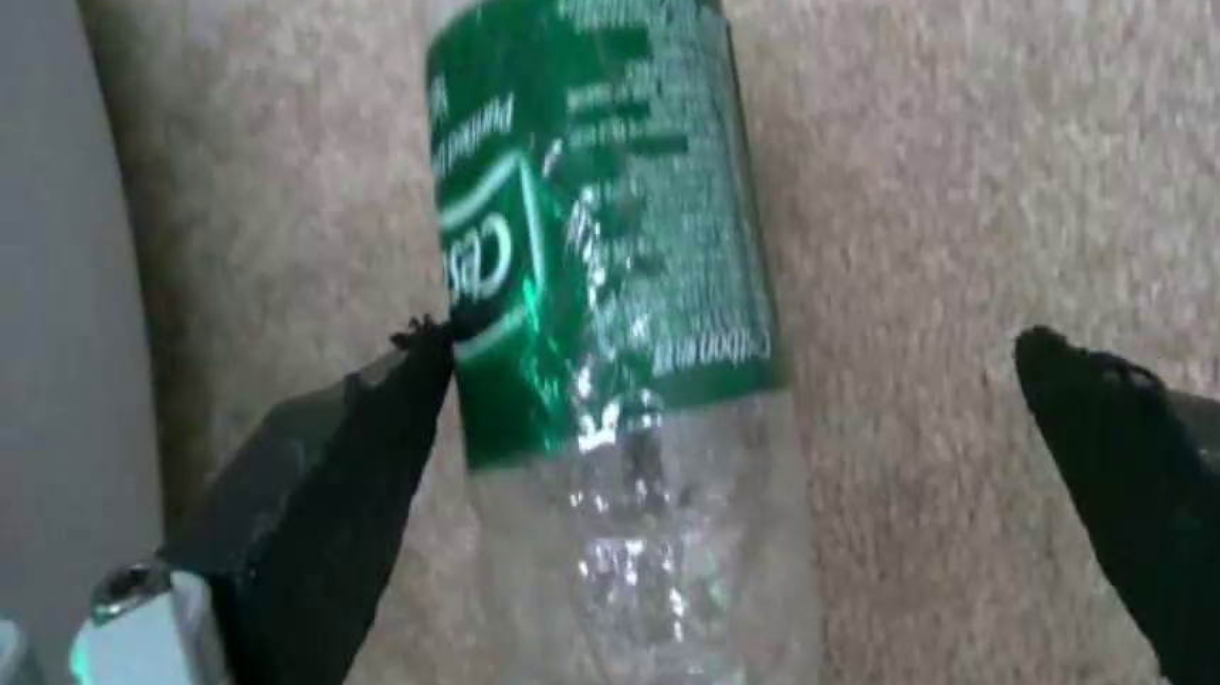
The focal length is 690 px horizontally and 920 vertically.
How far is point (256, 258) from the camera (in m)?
0.172
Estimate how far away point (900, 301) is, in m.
0.143
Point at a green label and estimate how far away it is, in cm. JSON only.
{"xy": [589, 139], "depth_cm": 10.6}
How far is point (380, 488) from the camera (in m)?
0.098
